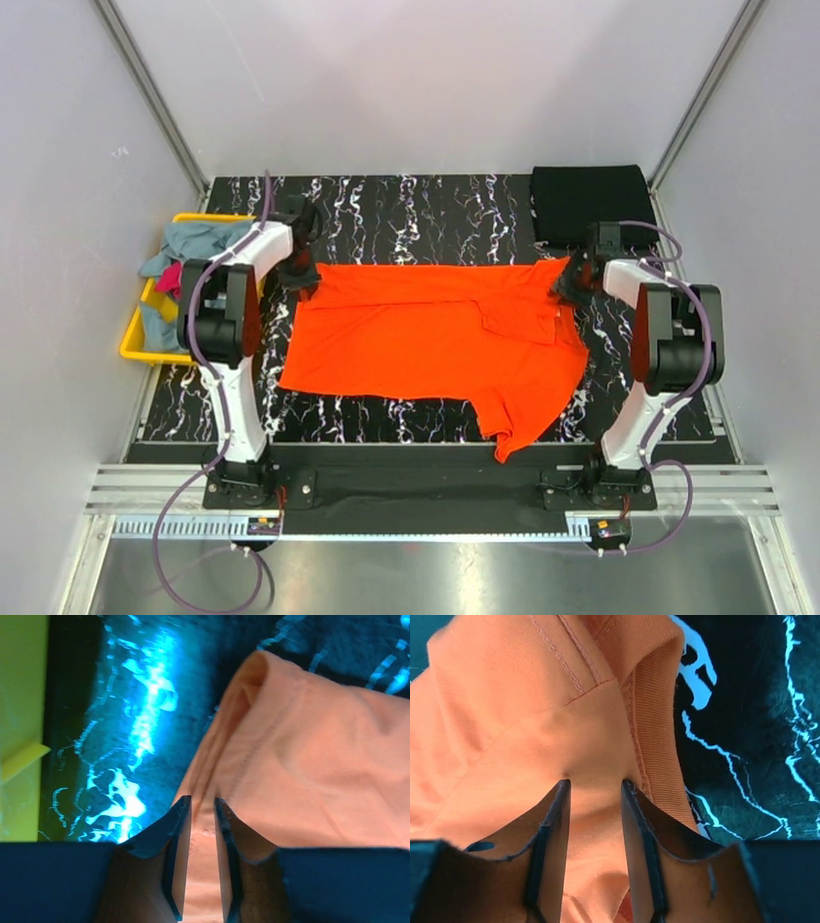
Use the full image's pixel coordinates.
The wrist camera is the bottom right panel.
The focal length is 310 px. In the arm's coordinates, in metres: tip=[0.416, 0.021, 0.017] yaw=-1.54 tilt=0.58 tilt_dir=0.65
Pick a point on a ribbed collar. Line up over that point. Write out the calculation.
Ribbed collar: pixel (647, 704)
Going straight down, the gripper lands at: (595, 787)
Gap right in the picture ≈ 0.023 m
Gap up in the picture ≈ 0.043 m
Picture right, in the arm's axes = (cos(yaw), sin(yaw)) = (cos(-1.54), sin(-1.54)) = (0.031, -1.000)
Picture up, in the arm's axes = (-sin(yaw), cos(yaw)) = (1.000, 0.031)
Move = gap right × picture right + gap up × picture up = 0.023 × (0.031, -1.000) + 0.043 × (1.000, 0.031) = (0.044, -0.022) m
New position = tip + move = (0.416, 0.021) + (0.044, -0.022) = (0.460, -0.001) m
Distance to move = √(0.044² + (-0.022)²) = 0.049 m
Lined up already (within 0.02 m)? 0.049 ≥ 0.02, so no
